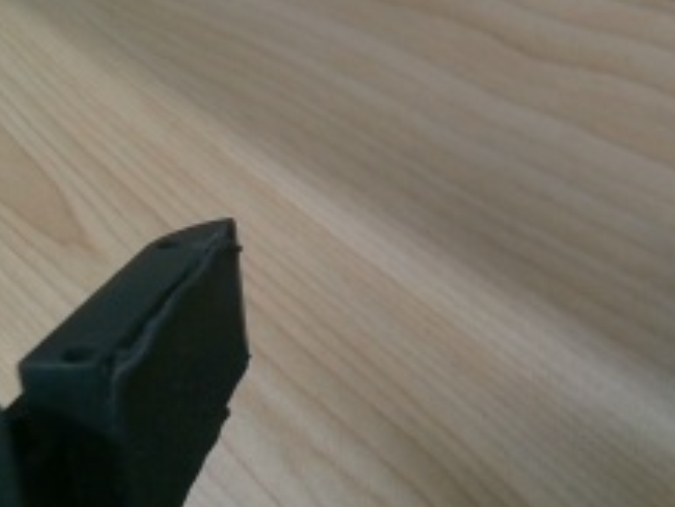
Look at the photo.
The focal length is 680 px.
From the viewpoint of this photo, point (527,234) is fifteen centimetres away.
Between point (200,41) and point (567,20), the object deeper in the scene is point (200,41).
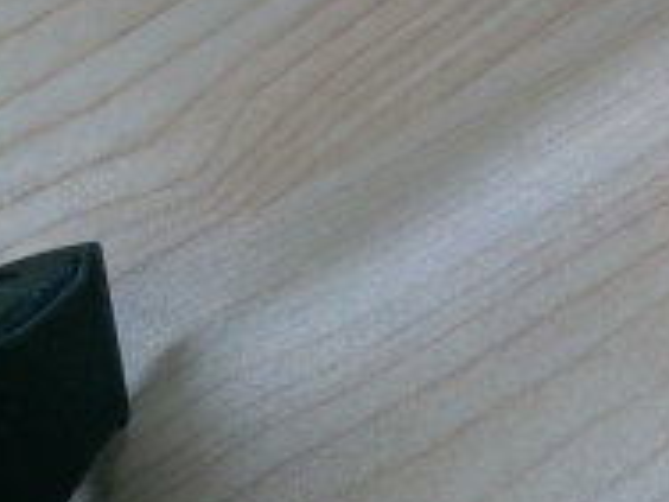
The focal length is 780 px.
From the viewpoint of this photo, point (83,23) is fourteen centimetres away.
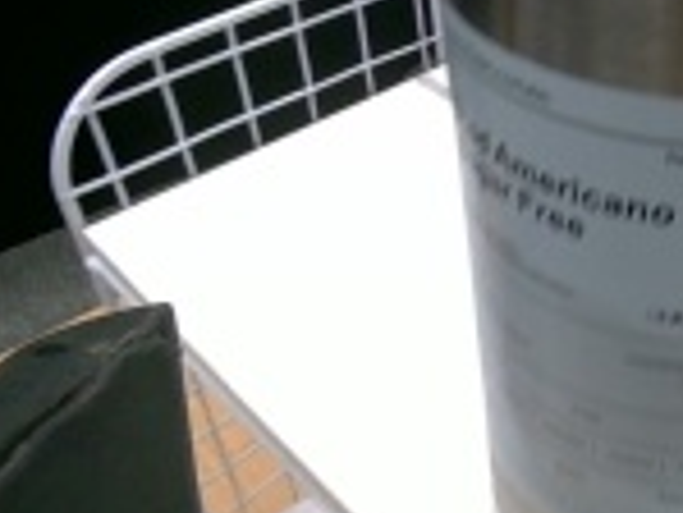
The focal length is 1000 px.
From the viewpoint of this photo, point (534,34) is thirteen centimetres away.
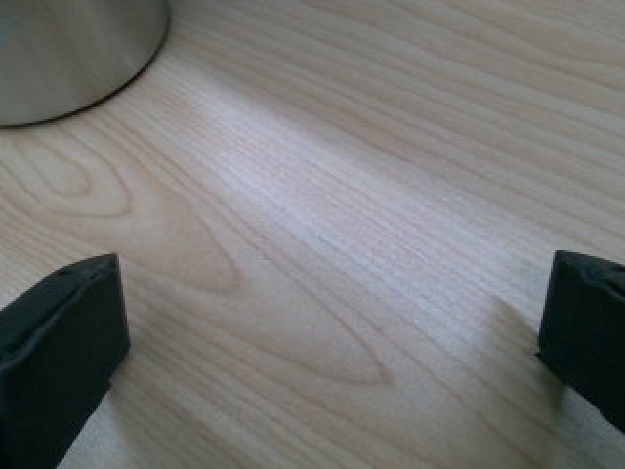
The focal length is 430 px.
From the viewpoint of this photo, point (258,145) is twelve centimetres away.
